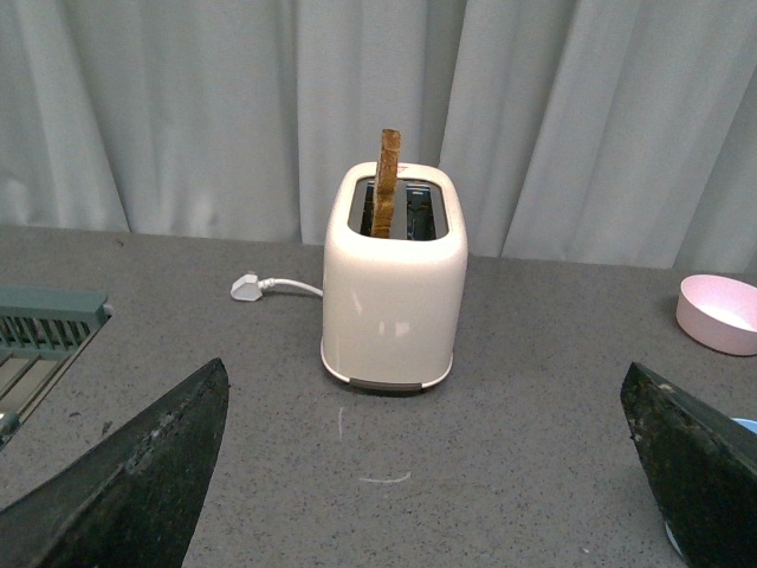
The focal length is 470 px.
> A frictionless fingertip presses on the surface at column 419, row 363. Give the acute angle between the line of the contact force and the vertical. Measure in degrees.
90
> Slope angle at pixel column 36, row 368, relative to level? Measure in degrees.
4
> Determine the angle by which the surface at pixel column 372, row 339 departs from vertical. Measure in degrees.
0
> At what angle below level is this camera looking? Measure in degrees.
33
